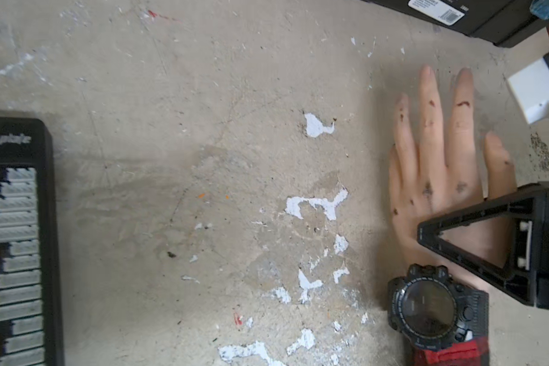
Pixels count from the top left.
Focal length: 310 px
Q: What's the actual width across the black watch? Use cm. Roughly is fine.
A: I'd put it at 7 centimeters.
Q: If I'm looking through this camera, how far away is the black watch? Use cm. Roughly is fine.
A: I'd say 22 centimeters.
